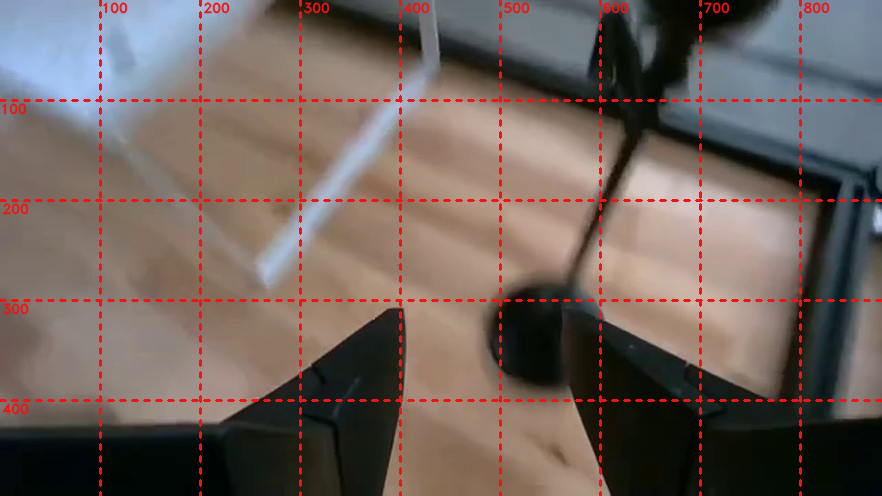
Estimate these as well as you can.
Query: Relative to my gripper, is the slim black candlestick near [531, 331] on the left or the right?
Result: right
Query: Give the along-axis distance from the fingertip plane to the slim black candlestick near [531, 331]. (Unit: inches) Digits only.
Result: 5.2
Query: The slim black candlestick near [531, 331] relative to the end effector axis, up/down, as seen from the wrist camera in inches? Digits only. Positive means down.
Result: +3.2
